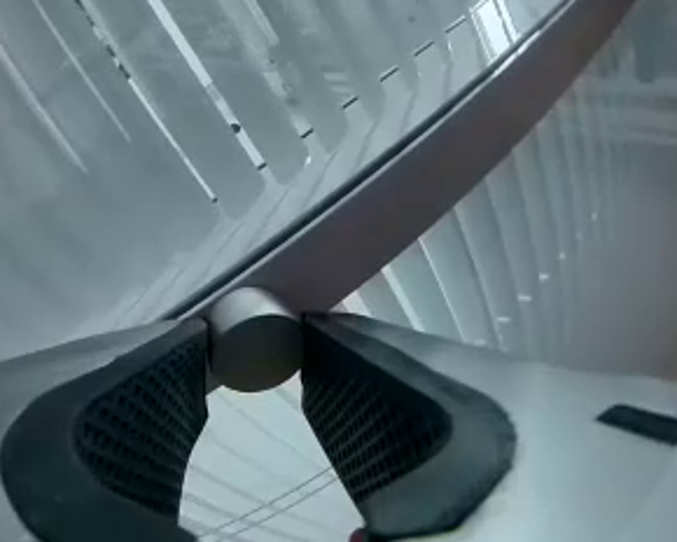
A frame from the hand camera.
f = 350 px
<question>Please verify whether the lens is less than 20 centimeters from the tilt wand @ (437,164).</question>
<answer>yes</answer>
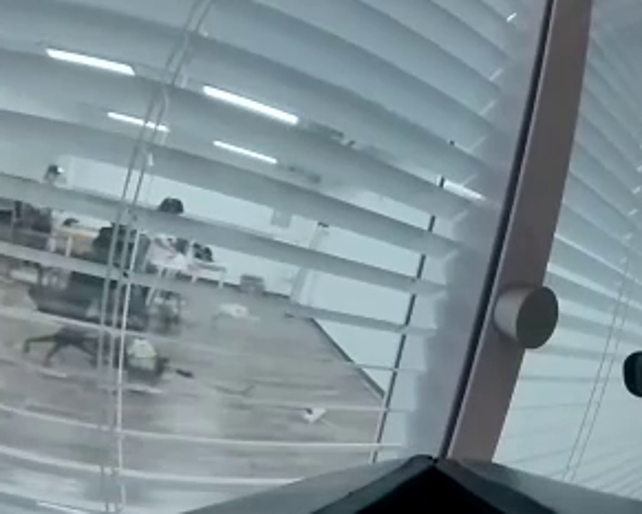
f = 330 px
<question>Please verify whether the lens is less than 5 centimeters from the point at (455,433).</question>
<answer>no</answer>
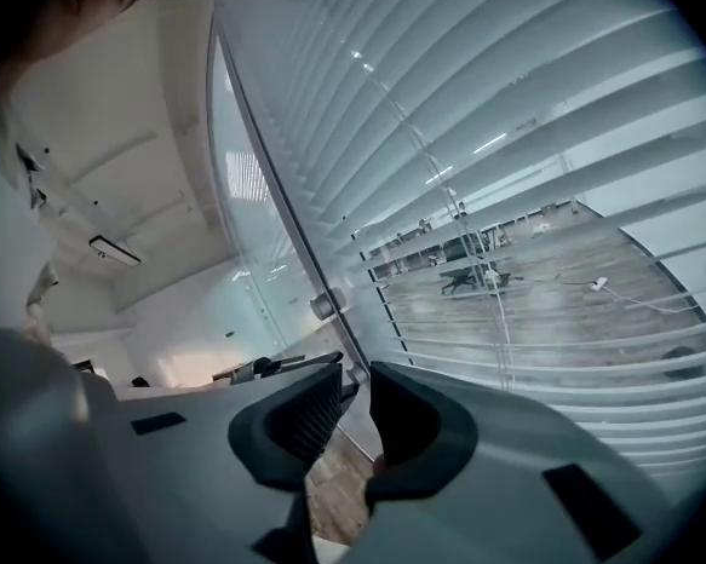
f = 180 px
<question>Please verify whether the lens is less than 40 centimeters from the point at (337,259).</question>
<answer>yes</answer>
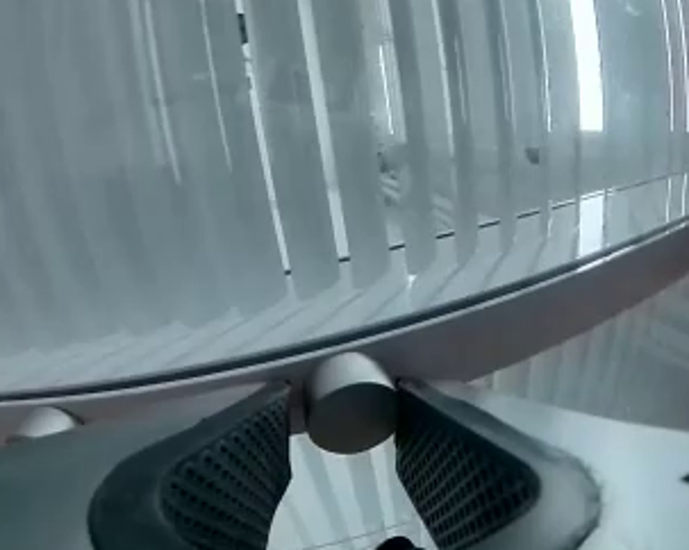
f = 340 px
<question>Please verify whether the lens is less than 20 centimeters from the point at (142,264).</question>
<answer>yes</answer>
